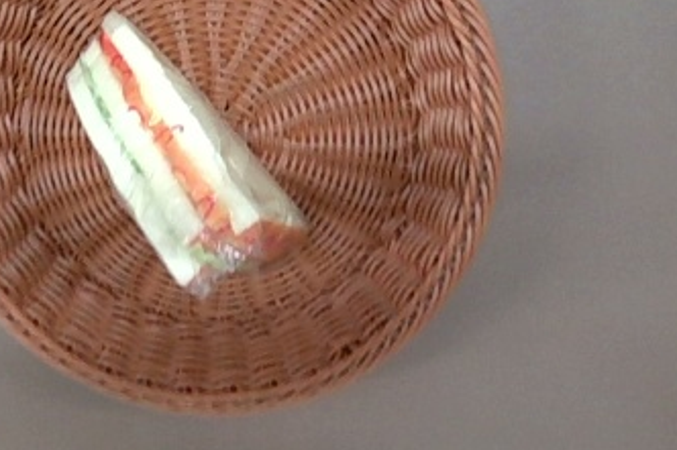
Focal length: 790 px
Edge to edge, how wide is the sandwich in centimetres? Number only.
5.7

What distance separates the sandwich from the camera in centimetres? Number only.
34.9

Estimate the distance from the camera to the basket. (in centimetres) Number only.
39.7

